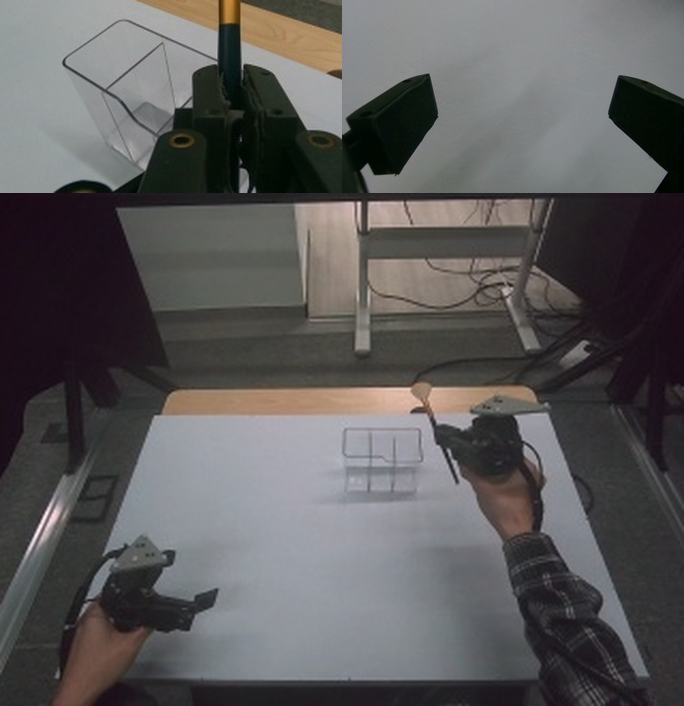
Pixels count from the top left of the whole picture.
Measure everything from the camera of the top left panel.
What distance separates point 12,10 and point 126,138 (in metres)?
0.34

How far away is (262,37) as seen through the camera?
391mm

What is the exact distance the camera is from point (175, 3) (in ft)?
1.53

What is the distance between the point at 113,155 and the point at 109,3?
0.25 m

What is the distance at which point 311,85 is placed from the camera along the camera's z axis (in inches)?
11.90

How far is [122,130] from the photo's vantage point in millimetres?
226

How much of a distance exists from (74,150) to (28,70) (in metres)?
0.14

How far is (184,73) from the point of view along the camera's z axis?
9.36 inches

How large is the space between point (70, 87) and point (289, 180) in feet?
1.00

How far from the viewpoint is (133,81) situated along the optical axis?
8.80 inches

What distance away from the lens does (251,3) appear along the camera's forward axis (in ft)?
4.97

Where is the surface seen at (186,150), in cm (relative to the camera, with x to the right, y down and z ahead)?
(0.4, 1.2, 6.9)

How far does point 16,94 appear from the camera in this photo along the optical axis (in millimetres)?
350

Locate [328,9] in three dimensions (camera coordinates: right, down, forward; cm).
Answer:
(76.6, -42.4, 142.2)

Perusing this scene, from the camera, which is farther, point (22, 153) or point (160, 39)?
point (22, 153)

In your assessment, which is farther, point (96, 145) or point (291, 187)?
point (96, 145)

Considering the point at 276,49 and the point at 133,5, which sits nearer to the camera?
the point at 276,49
